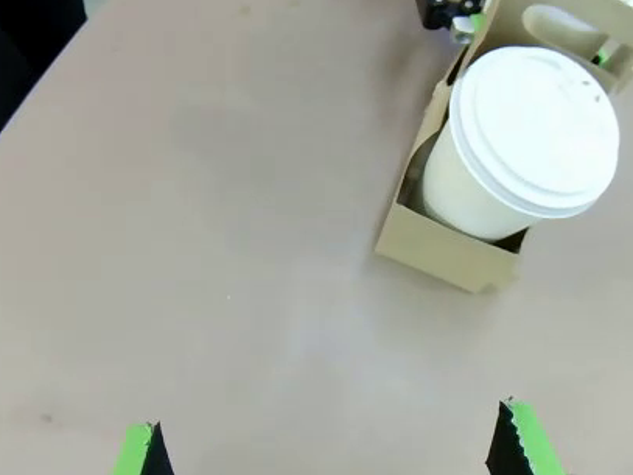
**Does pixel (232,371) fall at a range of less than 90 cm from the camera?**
yes

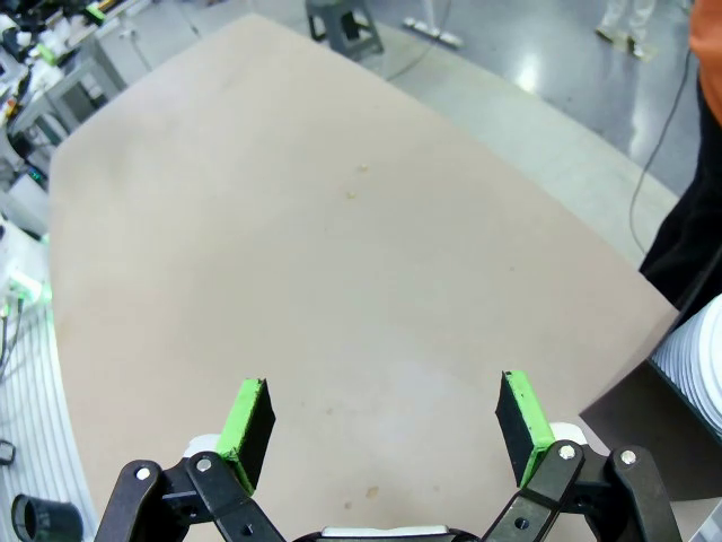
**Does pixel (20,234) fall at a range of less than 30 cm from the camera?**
no

